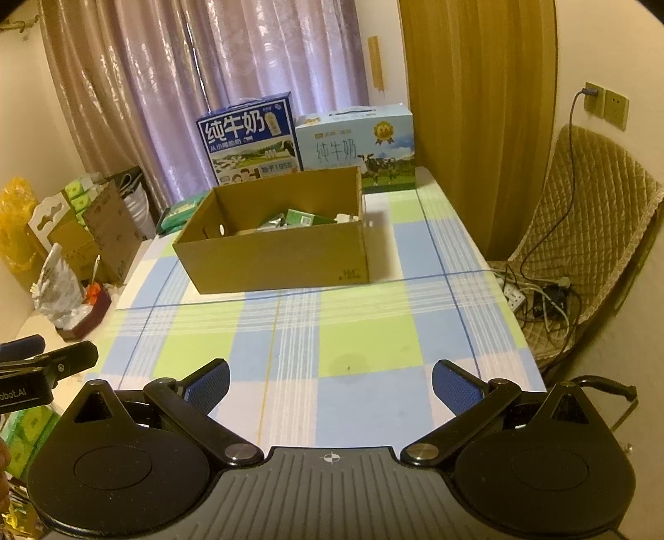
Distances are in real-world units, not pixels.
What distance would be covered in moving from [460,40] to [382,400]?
853 millimetres

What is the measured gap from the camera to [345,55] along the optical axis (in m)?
1.251

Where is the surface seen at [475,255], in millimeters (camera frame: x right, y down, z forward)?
(274, -58, 546)

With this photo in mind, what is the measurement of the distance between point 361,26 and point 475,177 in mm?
935

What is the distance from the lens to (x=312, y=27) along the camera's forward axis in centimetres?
115.4

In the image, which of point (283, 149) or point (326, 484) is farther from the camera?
point (283, 149)

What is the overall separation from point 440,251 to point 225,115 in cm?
55.0

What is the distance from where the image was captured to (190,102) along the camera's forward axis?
4.253 ft

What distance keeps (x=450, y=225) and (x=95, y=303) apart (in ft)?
4.125

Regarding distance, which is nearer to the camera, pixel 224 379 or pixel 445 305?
pixel 224 379

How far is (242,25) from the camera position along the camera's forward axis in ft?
3.658

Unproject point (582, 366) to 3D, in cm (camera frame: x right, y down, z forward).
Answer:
(80.6, 25.5, 73.3)

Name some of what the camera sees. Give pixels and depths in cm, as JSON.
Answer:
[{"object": "open cardboard box", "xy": [282, 258], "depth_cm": 50.5}, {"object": "checked tablecloth", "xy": [365, 345], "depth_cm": 45.0}, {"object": "quilted chair", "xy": [594, 233], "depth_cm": 59.1}]

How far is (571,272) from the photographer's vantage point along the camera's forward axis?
70.3 cm

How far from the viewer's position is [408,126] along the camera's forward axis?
627 millimetres

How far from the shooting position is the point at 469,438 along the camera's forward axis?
6.1 cm

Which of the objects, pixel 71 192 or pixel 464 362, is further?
pixel 71 192

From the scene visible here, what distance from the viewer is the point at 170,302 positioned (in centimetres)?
58.1
